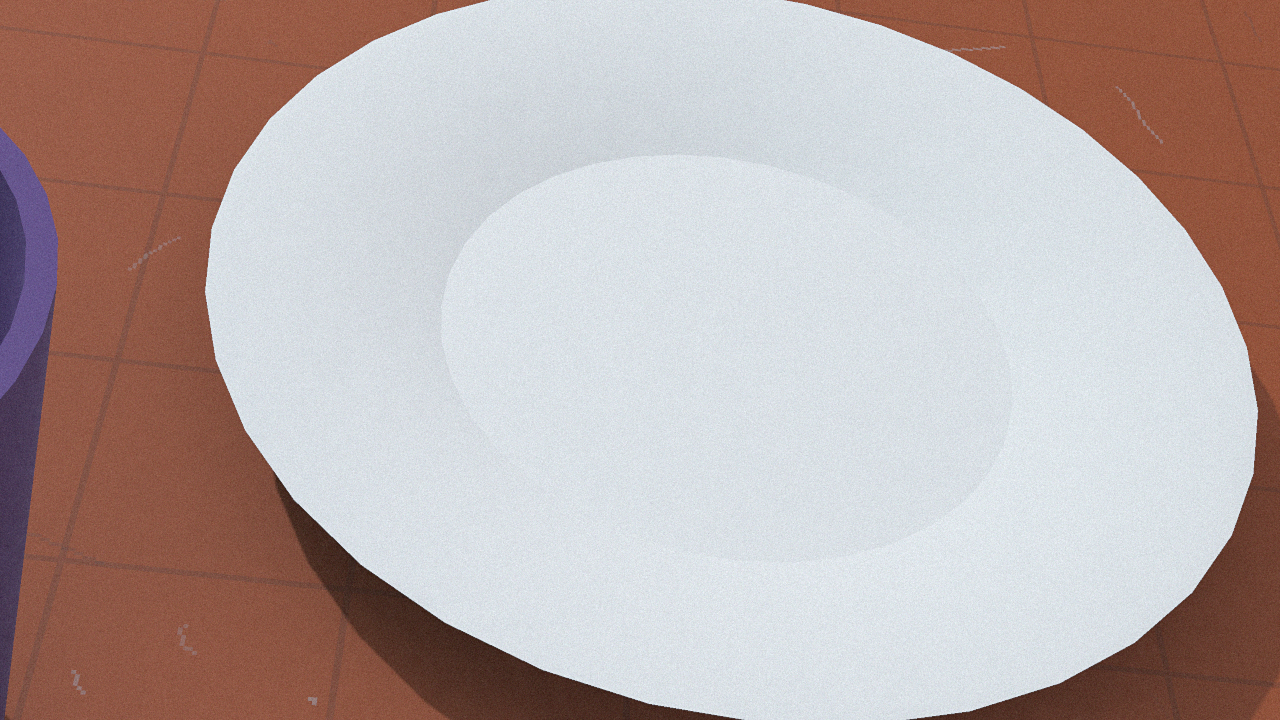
Input: What is the depth value of the plate located at (732, 356)?
Output: around 32.2 cm
Input: What is the depth value of point (20, 555)?
Output: around 21.8 cm
Input: What is the depth value of point (1223, 464)?
Output: around 30.6 cm
Input: What is the depth value of point (1057, 283)?
Output: around 33.8 cm
Input: What is the depth value of point (958, 357)?
Output: around 33.0 cm
Input: What is the depth value of point (61, 352)?
Output: around 30.7 cm
Input: i need the depth for point (735, 552)
Output: around 29.3 cm
